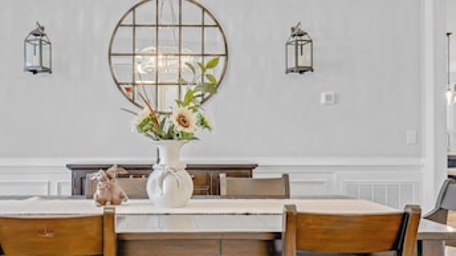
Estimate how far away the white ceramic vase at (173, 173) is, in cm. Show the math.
Endpoints: (170, 139), (170, 208)
Physical size: about 31.0 cm
Size in the image = 208 - 139 = 69 px
Focal length: about 490 px
Depth = focal length * physical size / size in the image = 490 * 31.0 / 69 = 220.1 cm
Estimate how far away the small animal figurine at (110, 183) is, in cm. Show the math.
Endpoints: (114, 165), (114, 206)
Physical size: about 18.4 cm
Size in the image = 206 - 165 = 41 px
Depth = focal length * physical size / size in the image = 490 * 18.4 / 41 = 219.9 cm
